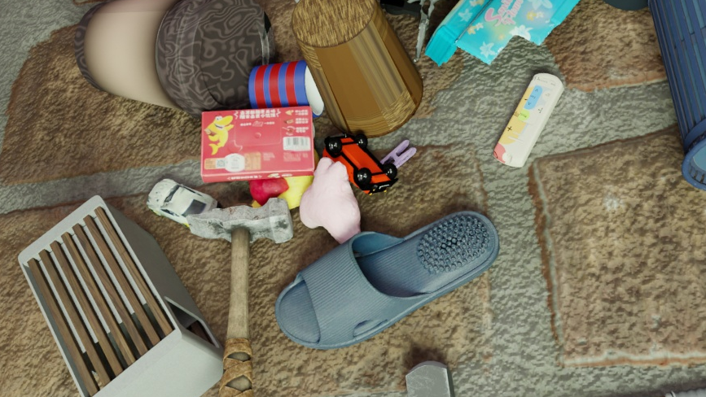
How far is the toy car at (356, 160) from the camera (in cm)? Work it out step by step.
Edges: (327, 136), (384, 190)
Real size ≈ 9.4 cm
Apparent size = √((384 - 327)² + (190 - 136)²) = 79 px
Focal length ≈ 750 px
Depth = focal length · real size / apparent size = 750 · 9.4 / 79 = 89.2 cm
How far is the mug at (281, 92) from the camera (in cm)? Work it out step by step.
Edges: (248, 95), (321, 96)
Real size ≈ 9.3 cm
Apparent size = √((321 - 248)² + (96 - 95)²) = 73 px
Depth = focal length · real size / apparent size = 750 · 9.3 / 73 = 95.5 cm
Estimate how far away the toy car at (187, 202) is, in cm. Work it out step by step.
Edges: (157, 182), (217, 207)
Real size ≈ 8.2 cm
Apparent size = √((217 - 157)² + (207 - 182)²) = 65 px
Depth = focal length · real size / apparent size = 750 · 8.2 / 65 = 94.6 cm
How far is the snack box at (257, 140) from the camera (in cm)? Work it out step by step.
Edges: (200, 148), (314, 142)
Real size ≈ 13.6 cm
Apparent size = √((314 - 200)² + (148 - 142)²) = 114 px
Depth = focal length · real size / apparent size = 750 · 13.6 / 114 = 89.5 cm
